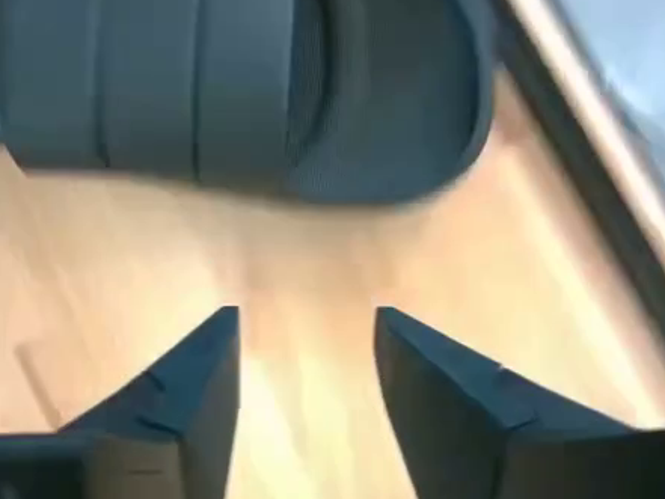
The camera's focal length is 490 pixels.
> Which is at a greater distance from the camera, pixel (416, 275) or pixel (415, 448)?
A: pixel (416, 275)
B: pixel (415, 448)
A: pixel (416, 275)
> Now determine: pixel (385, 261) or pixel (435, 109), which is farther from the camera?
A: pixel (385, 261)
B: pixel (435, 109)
A: pixel (385, 261)
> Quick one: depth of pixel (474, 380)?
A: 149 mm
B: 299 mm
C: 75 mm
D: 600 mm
C: 75 mm
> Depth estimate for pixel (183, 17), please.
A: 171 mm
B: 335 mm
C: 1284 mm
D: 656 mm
A: 171 mm
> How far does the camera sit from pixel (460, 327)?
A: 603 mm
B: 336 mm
B: 336 mm
